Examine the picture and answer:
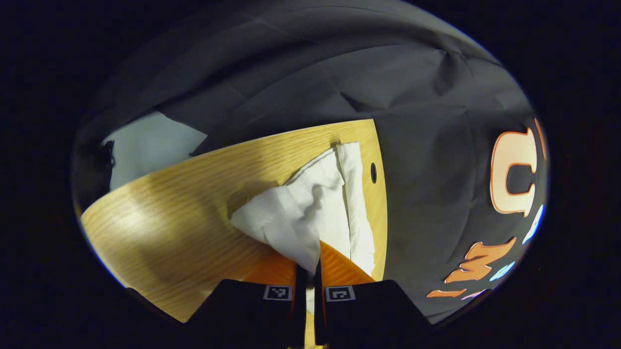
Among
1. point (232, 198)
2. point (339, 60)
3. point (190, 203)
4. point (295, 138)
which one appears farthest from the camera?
point (339, 60)

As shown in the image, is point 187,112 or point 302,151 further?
point 187,112

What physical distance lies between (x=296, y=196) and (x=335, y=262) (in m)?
0.079

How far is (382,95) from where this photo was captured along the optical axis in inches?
13.97

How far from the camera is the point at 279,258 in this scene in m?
0.101

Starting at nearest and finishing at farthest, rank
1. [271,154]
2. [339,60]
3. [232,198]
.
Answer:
[232,198]
[271,154]
[339,60]

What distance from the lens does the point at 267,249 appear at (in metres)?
0.124

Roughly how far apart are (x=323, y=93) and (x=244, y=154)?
0.363 m

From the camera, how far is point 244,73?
373 mm

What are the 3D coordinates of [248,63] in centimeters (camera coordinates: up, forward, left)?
(36.5, 32.0, 17.6)

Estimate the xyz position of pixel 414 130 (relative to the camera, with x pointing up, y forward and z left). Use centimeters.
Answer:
(16.4, 42.0, -34.2)

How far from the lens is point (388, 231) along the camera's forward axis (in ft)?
2.102

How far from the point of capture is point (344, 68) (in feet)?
1.028

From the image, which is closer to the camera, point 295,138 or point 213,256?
point 213,256

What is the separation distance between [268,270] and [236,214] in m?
0.050

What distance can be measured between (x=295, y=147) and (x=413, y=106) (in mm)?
430

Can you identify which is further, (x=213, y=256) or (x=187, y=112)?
(x=187, y=112)

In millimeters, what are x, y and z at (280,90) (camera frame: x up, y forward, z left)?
(294, 419, 92)

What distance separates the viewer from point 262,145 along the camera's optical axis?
131mm

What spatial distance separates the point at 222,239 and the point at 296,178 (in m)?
0.095

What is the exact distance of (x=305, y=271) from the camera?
0.089 m

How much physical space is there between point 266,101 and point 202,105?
1.038 feet

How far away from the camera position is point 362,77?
321 mm
